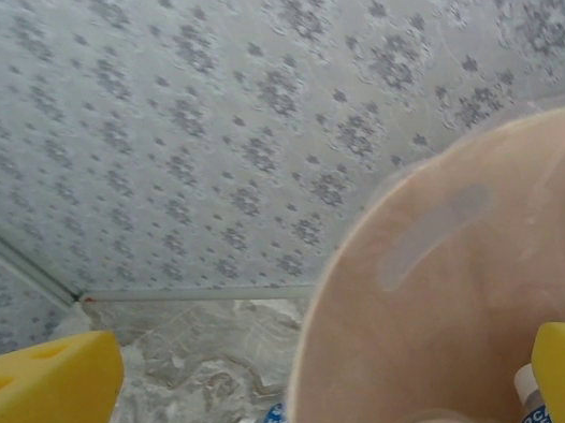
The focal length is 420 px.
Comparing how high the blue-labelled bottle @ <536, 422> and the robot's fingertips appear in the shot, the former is lower.
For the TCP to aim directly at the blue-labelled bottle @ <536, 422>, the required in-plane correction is 11.7 centimeters to the right and 14.2 centimeters down.
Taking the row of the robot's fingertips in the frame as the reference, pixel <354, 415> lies below it.
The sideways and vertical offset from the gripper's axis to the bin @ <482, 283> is 10.4 centimeters to the right and 10.0 centimeters down.
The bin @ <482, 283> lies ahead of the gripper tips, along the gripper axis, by 14.9 centimeters.
